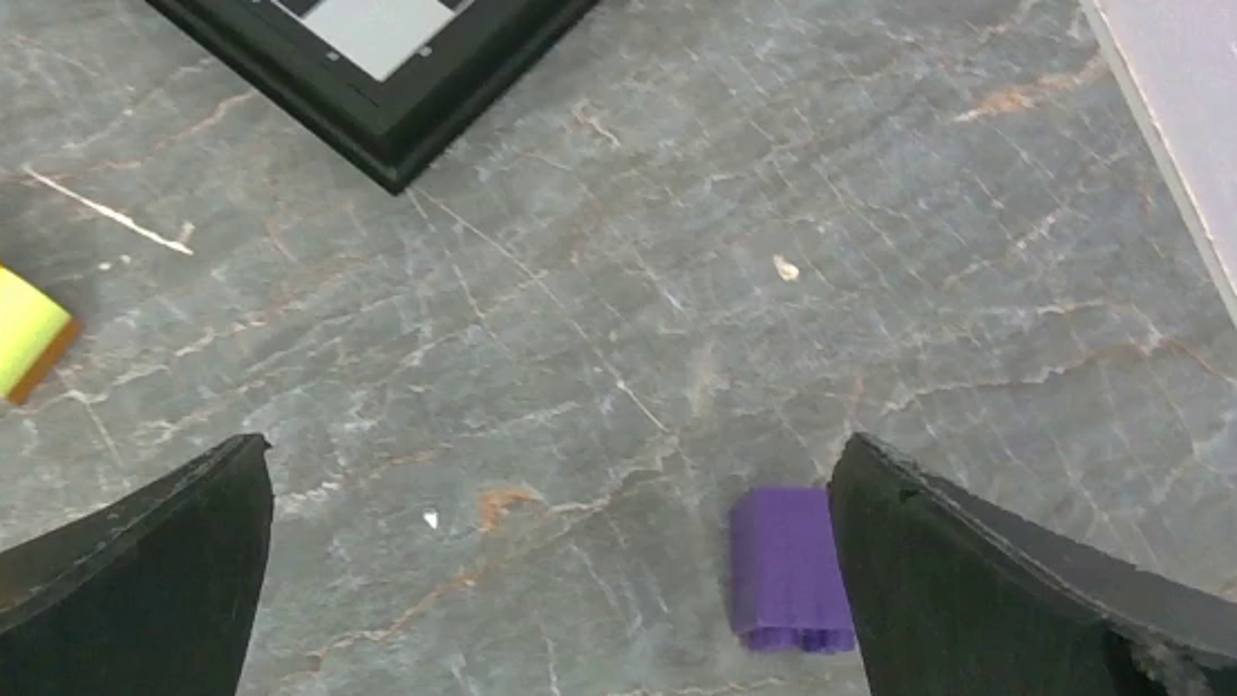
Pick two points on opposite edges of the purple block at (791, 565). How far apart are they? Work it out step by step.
Physical span ~ 4.4 cm
Endpoints: (791, 486), (791, 650)
Span in the image = 650 - 486 = 164 px
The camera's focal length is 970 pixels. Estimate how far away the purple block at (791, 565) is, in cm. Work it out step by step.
Distance from the camera = focal length * physical span / span in the image = 970 * 4.4 / 164 = 26.0 cm
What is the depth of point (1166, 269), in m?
0.336
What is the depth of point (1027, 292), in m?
0.331
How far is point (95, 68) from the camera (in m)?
0.346
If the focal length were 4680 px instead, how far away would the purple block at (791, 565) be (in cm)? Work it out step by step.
Distance from the camera = focal length * physical span / span in the image = 4680 * 4.4 / 164 = 125.6 cm
